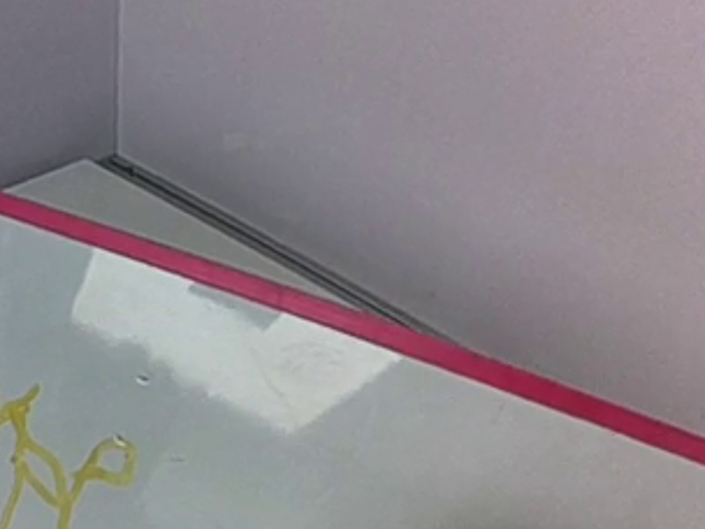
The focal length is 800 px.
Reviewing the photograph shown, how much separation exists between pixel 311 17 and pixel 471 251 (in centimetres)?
22.3

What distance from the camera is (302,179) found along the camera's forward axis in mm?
689

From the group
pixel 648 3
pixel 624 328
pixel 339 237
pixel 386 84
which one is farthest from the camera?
pixel 339 237

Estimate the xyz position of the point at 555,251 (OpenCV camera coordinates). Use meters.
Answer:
(0.147, -0.010, 0.567)

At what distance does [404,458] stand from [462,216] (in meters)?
0.452

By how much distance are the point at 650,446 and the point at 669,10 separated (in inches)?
15.01

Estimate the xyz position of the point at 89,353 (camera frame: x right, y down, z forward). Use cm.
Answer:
(-6.1, 2.1, 17.9)

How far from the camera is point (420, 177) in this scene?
616 mm

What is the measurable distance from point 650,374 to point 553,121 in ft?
0.620

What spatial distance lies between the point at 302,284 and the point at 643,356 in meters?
0.276

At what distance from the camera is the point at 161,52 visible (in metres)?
0.737

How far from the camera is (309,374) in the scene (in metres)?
0.170

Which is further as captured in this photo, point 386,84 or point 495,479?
point 386,84

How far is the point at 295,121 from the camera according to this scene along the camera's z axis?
0.672m

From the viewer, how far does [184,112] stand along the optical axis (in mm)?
749

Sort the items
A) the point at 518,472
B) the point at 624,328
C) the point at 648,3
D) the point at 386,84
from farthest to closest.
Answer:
the point at 386,84, the point at 624,328, the point at 648,3, the point at 518,472

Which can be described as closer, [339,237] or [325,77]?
[325,77]

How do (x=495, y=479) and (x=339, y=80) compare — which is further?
(x=339, y=80)

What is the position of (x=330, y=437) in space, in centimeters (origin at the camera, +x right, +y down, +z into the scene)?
(-0.4, 3.7, 16.9)

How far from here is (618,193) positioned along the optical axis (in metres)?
0.523

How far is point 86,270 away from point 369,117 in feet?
1.533

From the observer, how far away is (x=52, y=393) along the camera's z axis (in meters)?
0.181

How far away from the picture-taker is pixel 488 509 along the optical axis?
16.3cm
